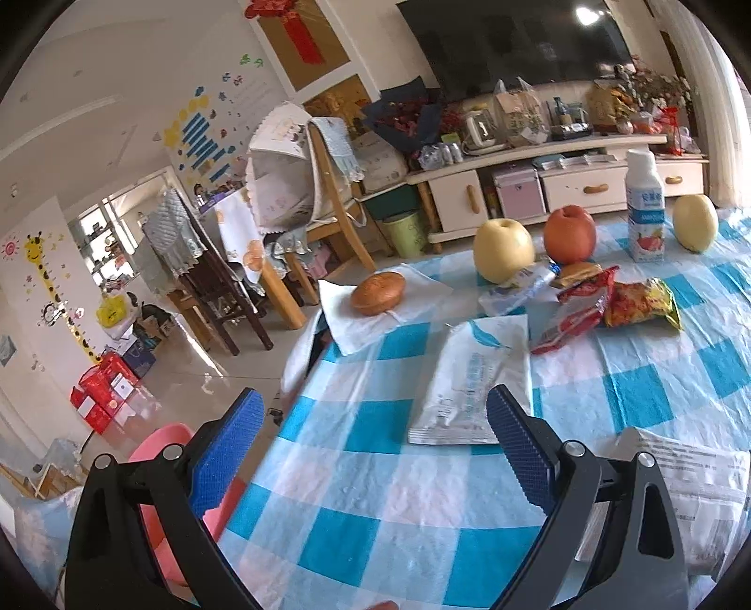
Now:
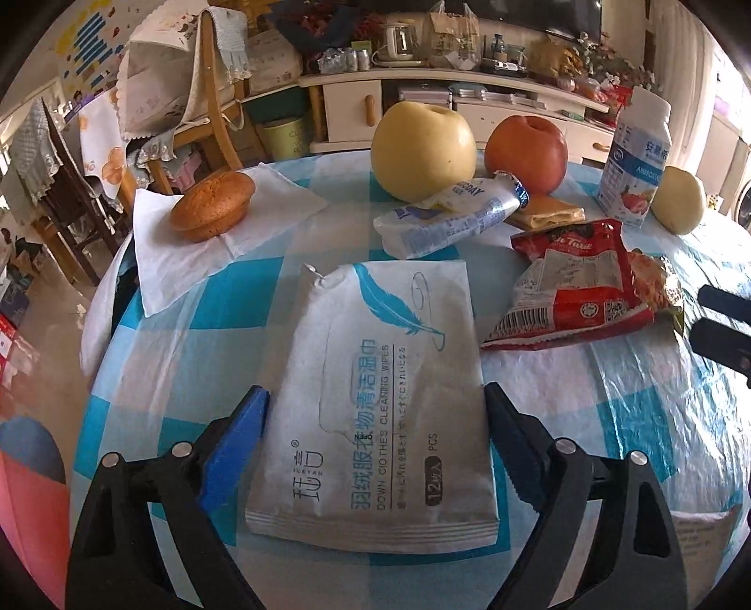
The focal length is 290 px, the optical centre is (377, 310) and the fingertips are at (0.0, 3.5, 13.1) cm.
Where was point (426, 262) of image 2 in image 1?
[505, 316]
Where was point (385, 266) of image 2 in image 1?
[484, 320]
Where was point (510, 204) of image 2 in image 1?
[548, 277]
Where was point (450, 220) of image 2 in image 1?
[516, 293]
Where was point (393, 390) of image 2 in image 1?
[486, 372]
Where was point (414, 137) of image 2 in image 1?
[494, 244]
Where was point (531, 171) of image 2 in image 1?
[570, 247]
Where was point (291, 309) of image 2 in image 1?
[437, 345]
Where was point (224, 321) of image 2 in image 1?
[398, 354]
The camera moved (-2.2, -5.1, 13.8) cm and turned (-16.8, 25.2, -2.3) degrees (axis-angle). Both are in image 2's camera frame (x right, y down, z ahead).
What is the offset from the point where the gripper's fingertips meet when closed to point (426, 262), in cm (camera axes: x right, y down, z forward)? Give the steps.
Match in image 1: (505, 316)
Lens distortion: too large to triangulate
Depth by eye ≈ 14.7 cm
Right of the camera = (x - centre x) * depth / focal length = (426 - 377) * 14.7 / 290 = 2.5 cm
Down from the camera = (y - centre y) * depth / focal length = (262 - 310) * 14.7 / 290 = -2.4 cm
Offset = (right, down, depth) - fingertips = (2.5, -2.4, 14.7) - (0.0, 3.5, 13.1) = (2.5, -5.9, 1.6) cm
If I closed now, would that point be between the fingertips? no
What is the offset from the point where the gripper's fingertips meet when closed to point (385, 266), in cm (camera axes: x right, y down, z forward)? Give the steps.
Match in image 1: (484, 320)
Lens distortion: too large to triangulate
Depth by eye ≈ 14.4 cm
Right of the camera = (x - centre x) * depth / focal length = (385 - 377) * 14.4 / 290 = 0.4 cm
Down from the camera = (y - centre y) * depth / focal length = (266 - 310) * 14.4 / 290 = -2.2 cm
Offset = (right, down, depth) - fingertips = (0.4, -2.2, 14.4) - (0.0, 3.5, 13.1) = (0.4, -5.7, 1.3) cm
If I closed now, would that point be between the fingertips? no
